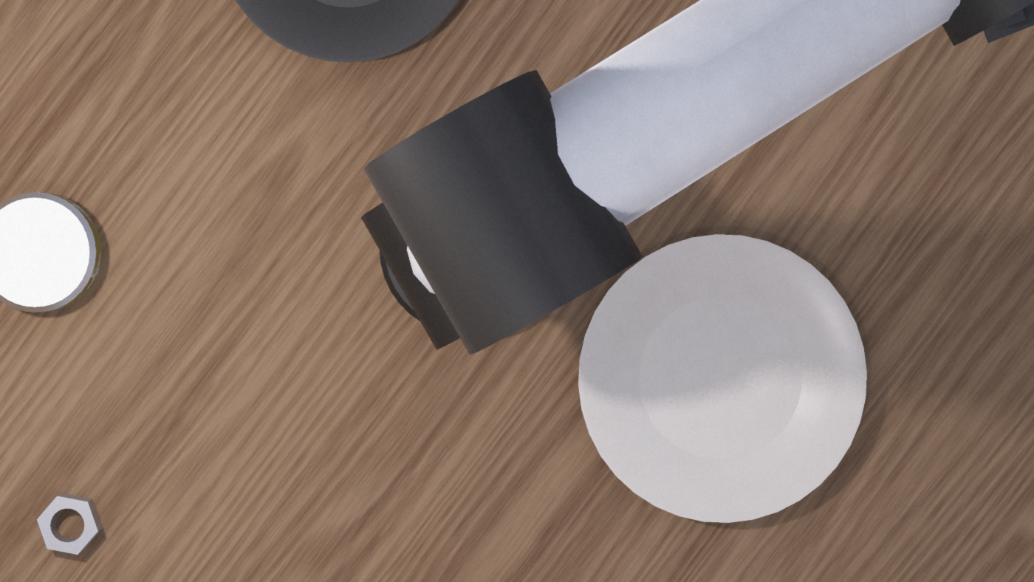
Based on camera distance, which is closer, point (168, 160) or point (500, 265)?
point (500, 265)

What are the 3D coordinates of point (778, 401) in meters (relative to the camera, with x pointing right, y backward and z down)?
(0.189, -1.734, 0.080)

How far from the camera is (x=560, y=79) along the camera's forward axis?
1.734m

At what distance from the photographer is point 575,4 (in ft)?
5.685

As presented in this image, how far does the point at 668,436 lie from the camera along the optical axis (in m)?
1.734

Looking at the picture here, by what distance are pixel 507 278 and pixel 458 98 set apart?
68.4cm

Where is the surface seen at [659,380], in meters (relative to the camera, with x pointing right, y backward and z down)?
(0.103, -1.733, 0.065)

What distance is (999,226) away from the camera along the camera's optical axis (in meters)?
1.737

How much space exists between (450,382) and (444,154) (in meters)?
0.687

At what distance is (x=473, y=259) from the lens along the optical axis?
3.502 ft

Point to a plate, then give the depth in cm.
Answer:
(722, 378), 173.4 cm

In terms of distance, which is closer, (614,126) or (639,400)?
(614,126)

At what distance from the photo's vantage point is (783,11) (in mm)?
1097

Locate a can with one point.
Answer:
(46, 252)

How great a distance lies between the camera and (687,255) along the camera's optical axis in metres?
1.720

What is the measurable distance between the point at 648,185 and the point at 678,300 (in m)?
0.643

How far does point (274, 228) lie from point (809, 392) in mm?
404

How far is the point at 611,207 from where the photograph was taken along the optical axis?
1.089 meters
